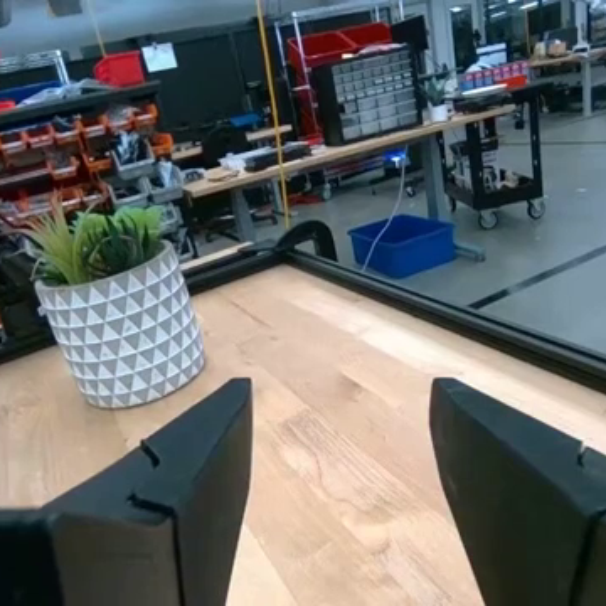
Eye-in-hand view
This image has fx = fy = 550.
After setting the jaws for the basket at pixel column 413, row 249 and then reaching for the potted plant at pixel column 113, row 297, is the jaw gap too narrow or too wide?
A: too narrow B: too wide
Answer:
B
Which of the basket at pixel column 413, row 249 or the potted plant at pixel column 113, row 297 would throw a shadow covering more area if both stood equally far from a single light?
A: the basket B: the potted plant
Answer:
A
